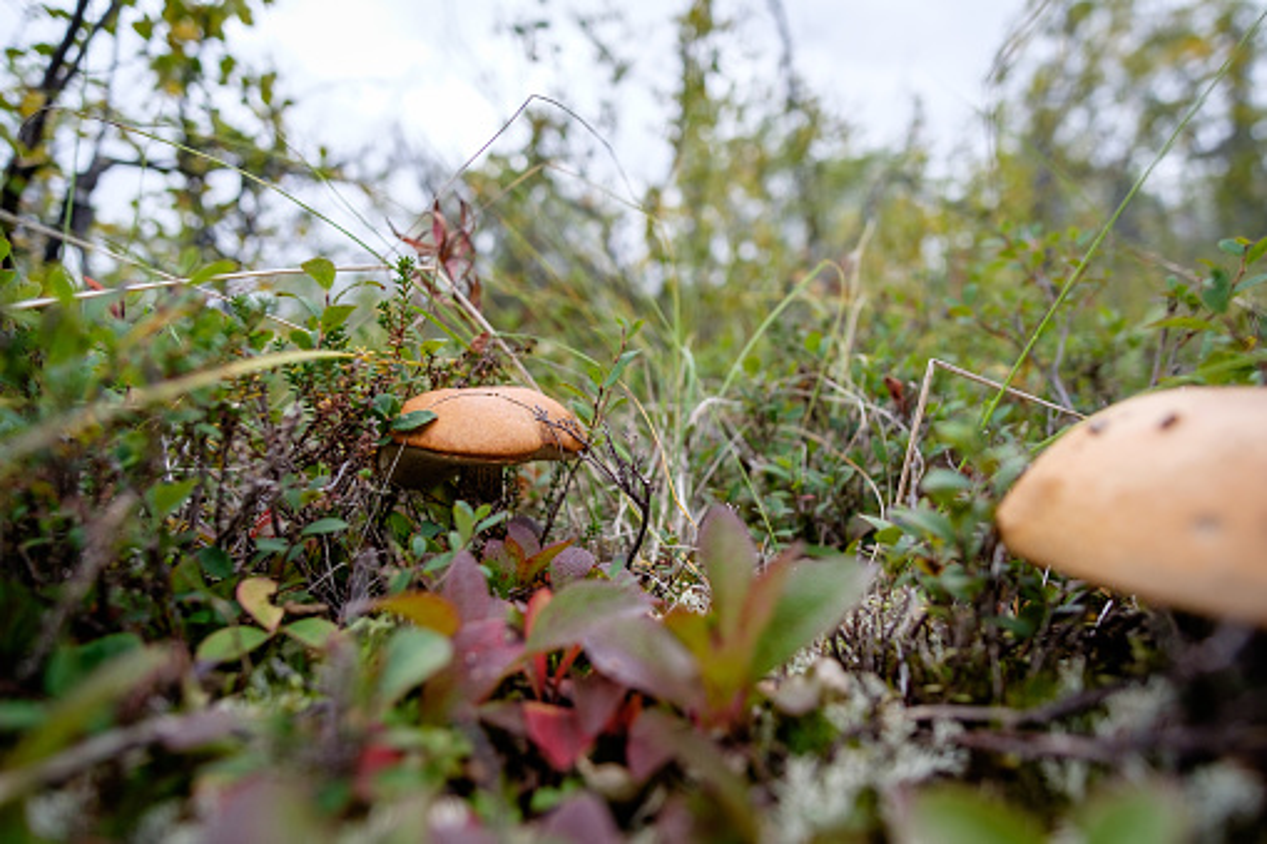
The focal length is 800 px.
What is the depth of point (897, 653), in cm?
24.5
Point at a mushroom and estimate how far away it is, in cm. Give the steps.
Position in the image: (479, 434)
Opposite edges: (379, 451), (573, 419)
Size in pixels = sqrt((573 - 379)**2 + (451 - 419)**2) = 197 px
Real size ~ 7.4 cm
Distance from the camera = focal length * real size / size in pixels = 800 * 7.4 / 197 = 30.1 cm
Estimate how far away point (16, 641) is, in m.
0.193
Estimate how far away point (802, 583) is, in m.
0.210
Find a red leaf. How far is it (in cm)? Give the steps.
Position in the image: (645, 658)
Opposite edges: (591, 628), (703, 695)
Size in pixels = sqrt((703 - 591)**2 + (695 - 628)**2) = 131 px
Real size ~ 3.2 cm
Distance from the camera = focal length * real size / size in pixels = 800 * 3.2 / 131 = 19.5 cm
